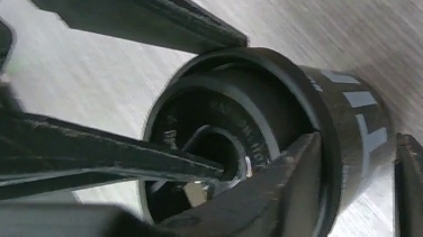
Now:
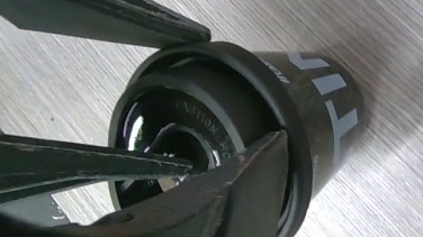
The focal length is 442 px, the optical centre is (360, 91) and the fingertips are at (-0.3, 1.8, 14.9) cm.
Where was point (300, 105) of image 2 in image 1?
[333, 113]
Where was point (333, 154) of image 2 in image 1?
[362, 168]
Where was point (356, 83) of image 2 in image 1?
[384, 105]
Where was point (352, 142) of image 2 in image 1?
[380, 161]
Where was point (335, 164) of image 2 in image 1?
[363, 180]
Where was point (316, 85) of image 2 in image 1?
[348, 98]
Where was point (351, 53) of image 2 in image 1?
[381, 75]
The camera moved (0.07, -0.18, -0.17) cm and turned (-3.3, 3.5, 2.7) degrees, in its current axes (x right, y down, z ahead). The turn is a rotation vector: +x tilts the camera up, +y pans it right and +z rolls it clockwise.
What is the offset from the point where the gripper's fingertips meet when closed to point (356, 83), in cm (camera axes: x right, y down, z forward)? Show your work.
In image 1: (384, 105)
Lens distortion: small
Corrected for the turn = (384, 105) rotated by (3.3, -3.5, -2.7) degrees = (357, 79)
Shift in y = 79 - 83 = -4 px, too small to triangulate
Depth ~ 23.9 cm
Right of the camera = (x - centre x) * depth / focal length = (356 - 360) * 23.9 / 442 = -0.2 cm
Down from the camera = (y - centre y) * depth / focal length = (83 - 91) * 23.9 / 442 = -0.4 cm
Offset = (right, down, depth) - fingertips = (-0.2, -0.4, 23.9) - (-0.3, 1.8, 14.9) = (0.1, -2.2, 9.0) cm
Would closing now pinch that exact spot? no
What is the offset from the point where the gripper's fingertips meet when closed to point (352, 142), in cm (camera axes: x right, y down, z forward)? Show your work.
In image 1: (380, 161)
Lens distortion: small
Corrected for the turn = (380, 161) rotated by (3.3, -3.5, -2.7) degrees = (356, 135)
Shift in y = 135 - 142 = -7 px, too small to triangulate
Depth ~ 21.7 cm
Right of the camera = (x - centre x) * depth / focal length = (352 - 360) * 21.7 / 442 = -0.4 cm
Down from the camera = (y - centre y) * depth / focal length = (142 - 91) * 21.7 / 442 = 2.5 cm
Offset = (right, down, depth) - fingertips = (-0.4, 2.5, 21.7) - (-0.3, 1.8, 14.9) = (-0.1, 0.7, 6.8) cm
Would closing now pinch that exact spot? no
